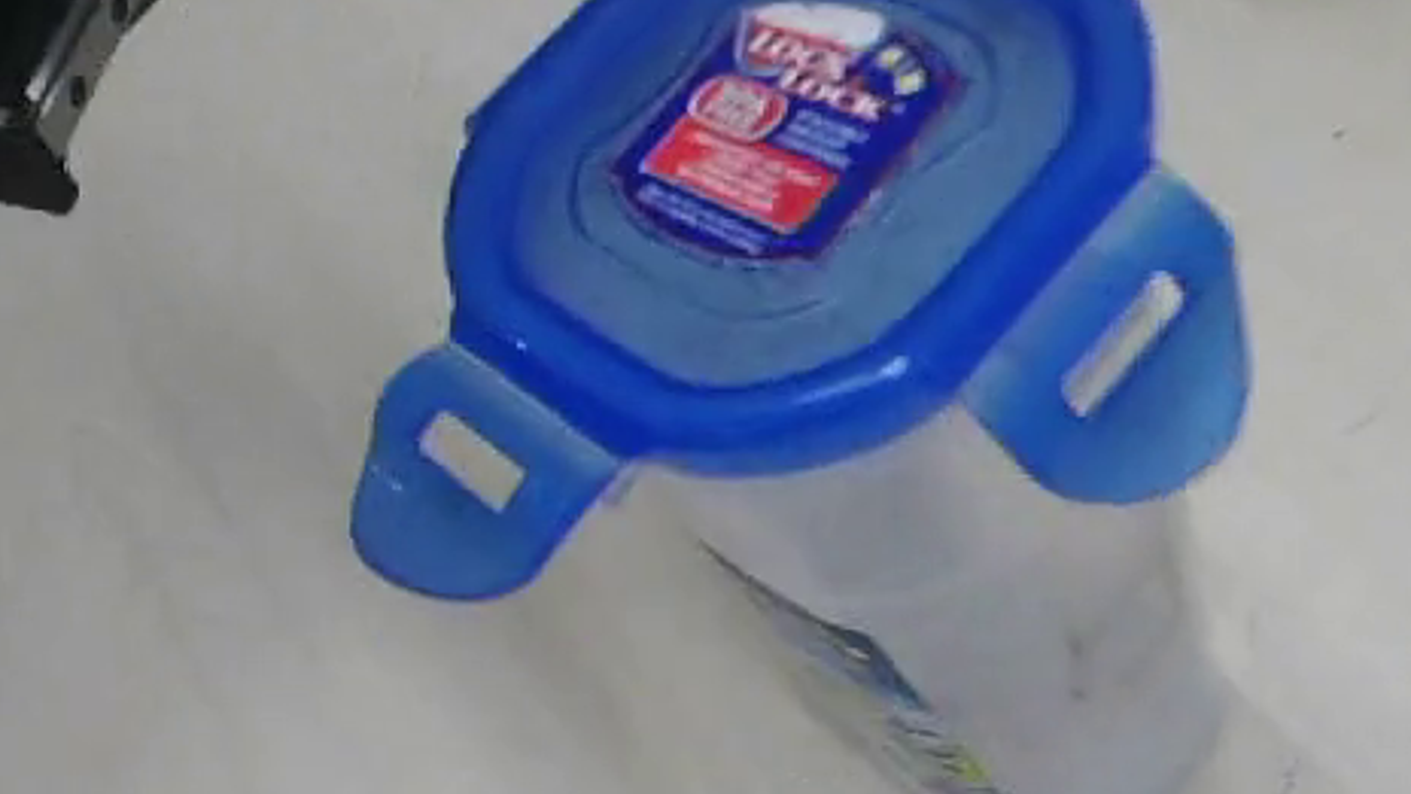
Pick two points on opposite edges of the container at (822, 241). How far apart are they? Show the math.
Actual size ≈ 9.2 cm
Edges: (455, 192), (1227, 444)
Size in the image = √((1227 - 455)² + (444 - 192)²) = 812 px
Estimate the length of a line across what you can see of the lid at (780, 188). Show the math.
Actual size ≈ 7.5 cm
Edges: (457, 188), (1129, 188)
Size in the image = 1129 - 457 = 672 px
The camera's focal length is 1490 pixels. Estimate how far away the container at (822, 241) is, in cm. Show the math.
Depth = focal length × actual size / size in the image = 1490 × 9.2 / 812 = 16.9 cm
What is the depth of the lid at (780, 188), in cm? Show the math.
Depth = focal length × actual size / size in the image = 1490 × 7.5 / 672 = 16.6 cm
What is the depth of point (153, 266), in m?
0.520
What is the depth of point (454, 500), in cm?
16.1
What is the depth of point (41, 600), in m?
0.456
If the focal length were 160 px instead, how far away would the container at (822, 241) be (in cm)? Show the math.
Depth = focal length × actual size / size in the image = 160 × 9.2 / 812 = 1.8 cm
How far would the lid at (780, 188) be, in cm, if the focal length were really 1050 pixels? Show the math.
Depth = focal length × actual size / size in the image = 1050 × 7.5 / 672 = 11.7 cm
